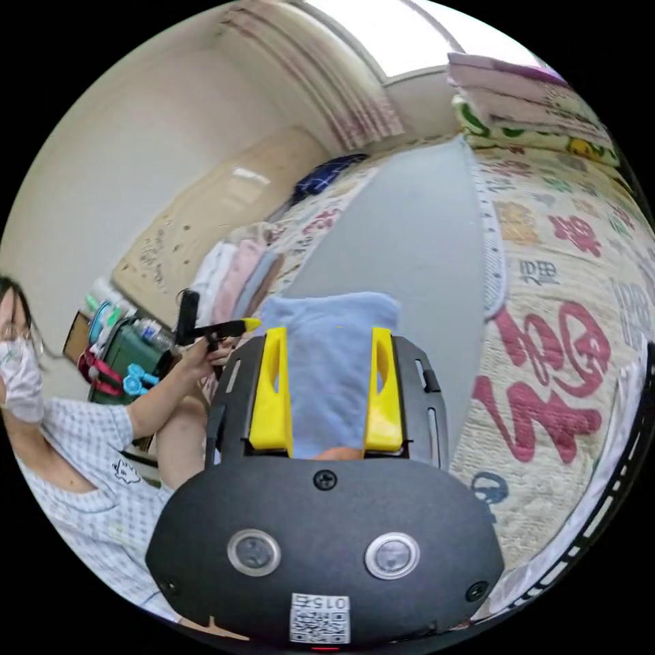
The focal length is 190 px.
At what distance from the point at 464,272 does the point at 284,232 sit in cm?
106.1

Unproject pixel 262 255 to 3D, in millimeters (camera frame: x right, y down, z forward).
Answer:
(-261, -327, 748)

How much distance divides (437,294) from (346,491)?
331mm

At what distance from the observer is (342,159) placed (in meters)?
1.41

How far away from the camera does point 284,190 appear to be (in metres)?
1.52

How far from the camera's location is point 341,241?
57.9 cm

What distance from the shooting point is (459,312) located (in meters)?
0.25

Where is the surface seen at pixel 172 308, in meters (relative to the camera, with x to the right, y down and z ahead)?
(-1.138, -0.189, 1.177)

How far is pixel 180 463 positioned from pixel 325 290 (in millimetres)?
648

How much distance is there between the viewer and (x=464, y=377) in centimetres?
20.9

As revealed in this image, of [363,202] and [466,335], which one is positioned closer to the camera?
[466,335]

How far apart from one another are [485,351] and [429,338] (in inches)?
3.40

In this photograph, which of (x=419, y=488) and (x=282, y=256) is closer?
(x=419, y=488)

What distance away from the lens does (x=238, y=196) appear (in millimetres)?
1311

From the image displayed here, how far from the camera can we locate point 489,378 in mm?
193

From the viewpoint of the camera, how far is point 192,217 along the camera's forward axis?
114.5 centimetres

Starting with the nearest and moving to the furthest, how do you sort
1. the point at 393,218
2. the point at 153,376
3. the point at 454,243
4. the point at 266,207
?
the point at 454,243 → the point at 393,218 → the point at 153,376 → the point at 266,207

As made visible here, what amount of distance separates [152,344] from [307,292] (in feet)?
3.93

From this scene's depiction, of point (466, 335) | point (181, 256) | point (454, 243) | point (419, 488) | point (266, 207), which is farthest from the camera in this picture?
point (266, 207)

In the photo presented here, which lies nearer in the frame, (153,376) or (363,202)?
(363,202)

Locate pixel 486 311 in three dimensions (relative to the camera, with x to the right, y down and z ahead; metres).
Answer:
(0.258, -0.035, 0.241)

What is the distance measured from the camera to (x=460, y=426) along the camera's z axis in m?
0.18

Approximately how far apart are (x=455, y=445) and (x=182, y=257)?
1734 mm
